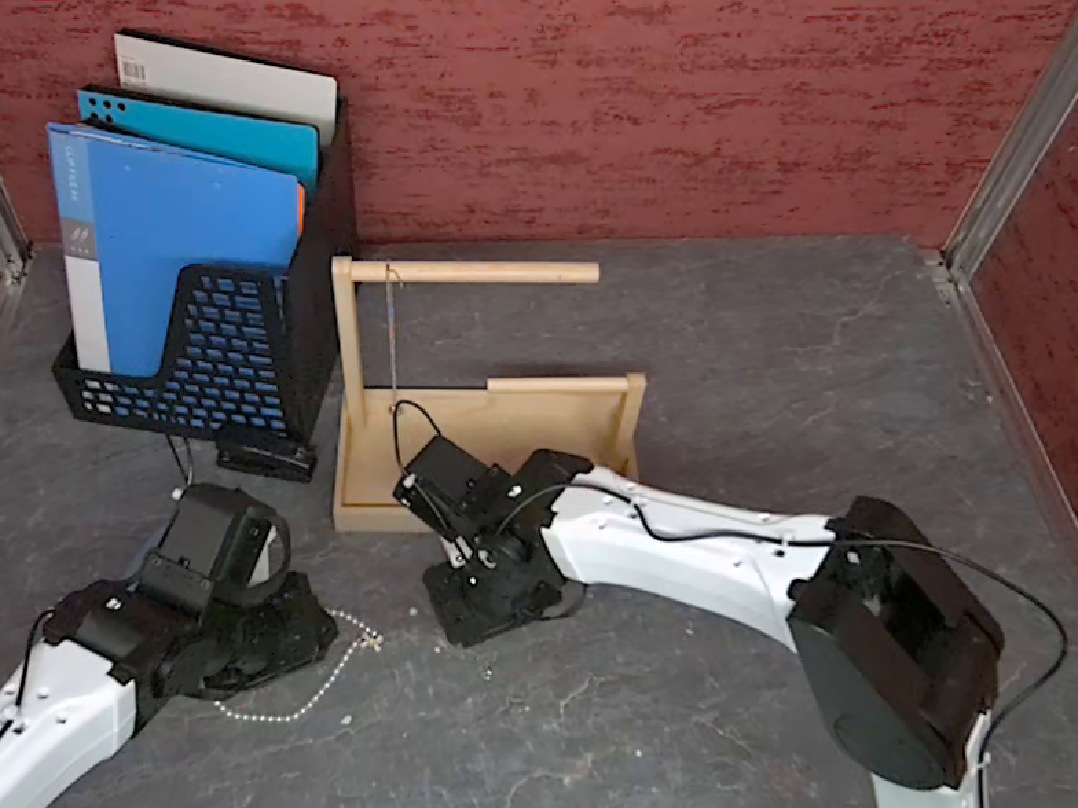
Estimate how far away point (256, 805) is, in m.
0.825
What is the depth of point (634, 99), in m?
1.093
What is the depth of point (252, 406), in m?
0.995
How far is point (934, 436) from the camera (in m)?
1.071
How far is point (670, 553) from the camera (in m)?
0.573
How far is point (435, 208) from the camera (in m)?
1.219
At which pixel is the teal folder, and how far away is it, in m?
(263, 144), 0.931 m
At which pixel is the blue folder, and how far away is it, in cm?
(134, 215), 90.2 cm
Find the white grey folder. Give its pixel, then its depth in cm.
(187, 74), 100.1 cm
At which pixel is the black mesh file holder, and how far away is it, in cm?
(256, 364), 94.2 cm
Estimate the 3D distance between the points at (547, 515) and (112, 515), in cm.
54.0
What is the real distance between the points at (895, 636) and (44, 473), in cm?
82.5
